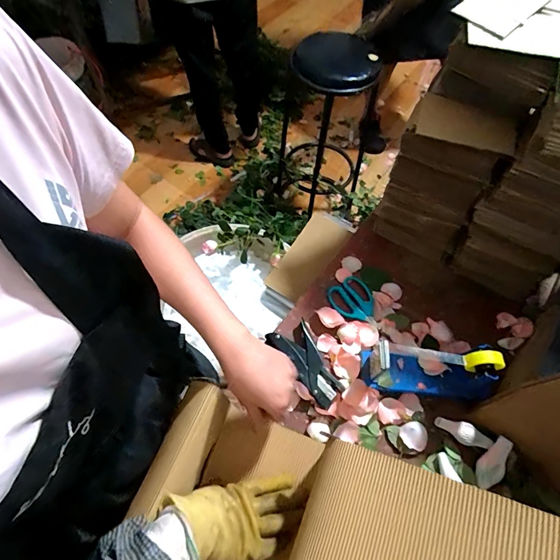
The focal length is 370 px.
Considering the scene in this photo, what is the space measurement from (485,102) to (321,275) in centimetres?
39.1

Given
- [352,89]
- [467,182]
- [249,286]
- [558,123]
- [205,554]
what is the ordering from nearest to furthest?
[205,554]
[558,123]
[467,182]
[352,89]
[249,286]

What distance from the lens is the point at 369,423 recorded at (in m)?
0.585

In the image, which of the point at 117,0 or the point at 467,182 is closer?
the point at 467,182

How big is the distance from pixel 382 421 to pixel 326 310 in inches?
8.14

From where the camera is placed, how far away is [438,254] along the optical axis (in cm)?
71.0

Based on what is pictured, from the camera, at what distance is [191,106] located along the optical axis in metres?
2.032

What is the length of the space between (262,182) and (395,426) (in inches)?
58.67

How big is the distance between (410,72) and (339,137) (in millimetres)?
674

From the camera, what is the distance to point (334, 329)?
2.142ft

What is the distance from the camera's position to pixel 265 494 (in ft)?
1.526

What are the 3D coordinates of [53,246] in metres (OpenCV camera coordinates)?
(-0.136, -0.020, 0.220)

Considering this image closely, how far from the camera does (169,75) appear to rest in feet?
6.460

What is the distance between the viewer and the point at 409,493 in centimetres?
34.5

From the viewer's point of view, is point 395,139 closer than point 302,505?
No

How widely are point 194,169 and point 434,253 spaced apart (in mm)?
1593

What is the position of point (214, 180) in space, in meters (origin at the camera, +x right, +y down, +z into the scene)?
(-0.352, -0.536, 1.976)

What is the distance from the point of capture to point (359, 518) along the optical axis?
364mm

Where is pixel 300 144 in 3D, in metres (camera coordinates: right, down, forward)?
(0.113, -0.734, 1.998)

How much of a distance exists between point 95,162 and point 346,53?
112.9 centimetres

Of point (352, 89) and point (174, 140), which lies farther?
point (174, 140)

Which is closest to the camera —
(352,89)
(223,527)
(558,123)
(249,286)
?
(223,527)

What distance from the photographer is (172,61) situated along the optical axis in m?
1.958
